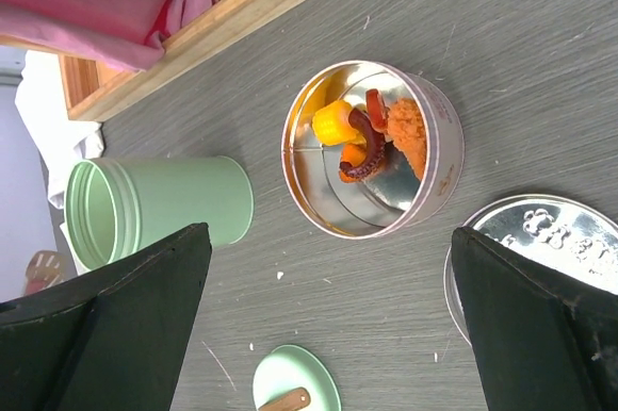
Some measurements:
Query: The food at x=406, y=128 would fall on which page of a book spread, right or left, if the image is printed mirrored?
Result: Left
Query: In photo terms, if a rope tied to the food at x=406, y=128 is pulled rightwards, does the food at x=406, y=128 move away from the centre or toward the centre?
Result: Away from the centre
